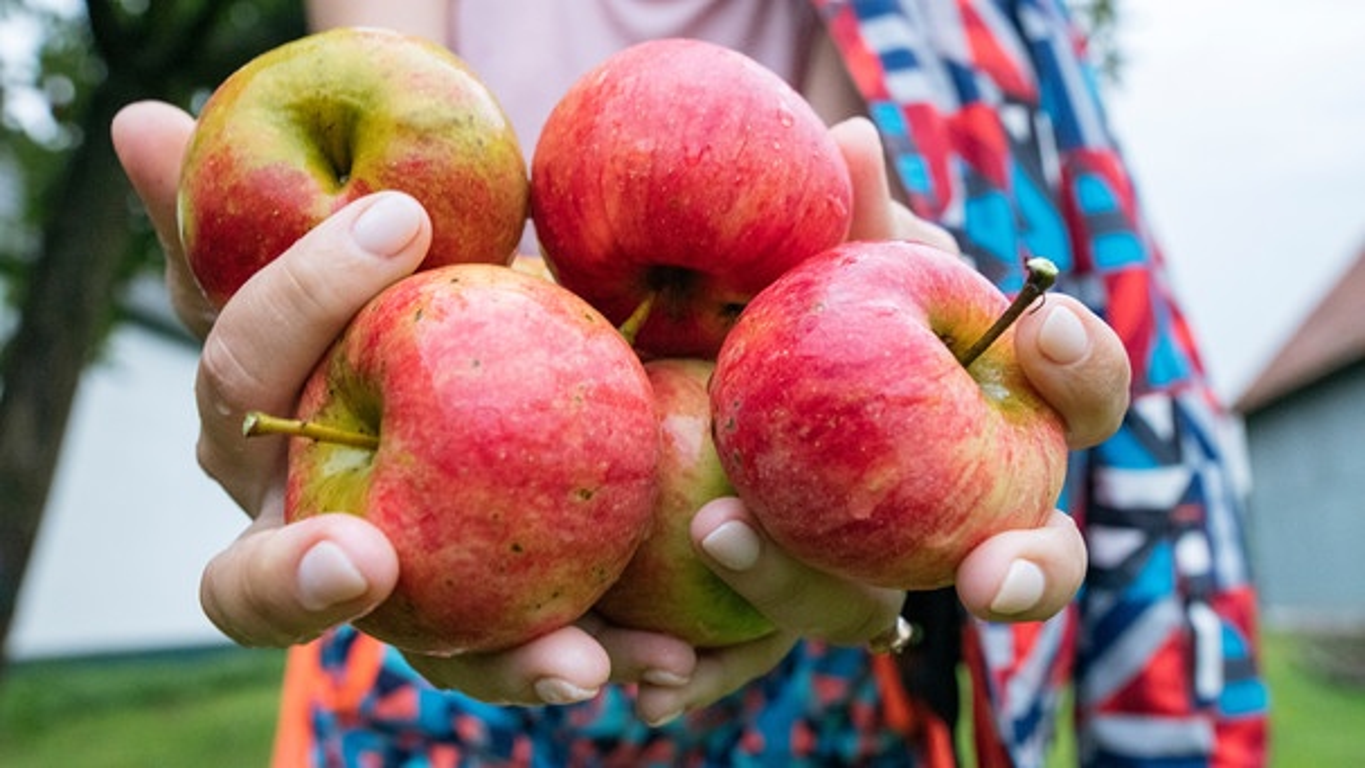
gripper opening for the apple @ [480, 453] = 7 centimeters
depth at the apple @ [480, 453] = 36 centimeters
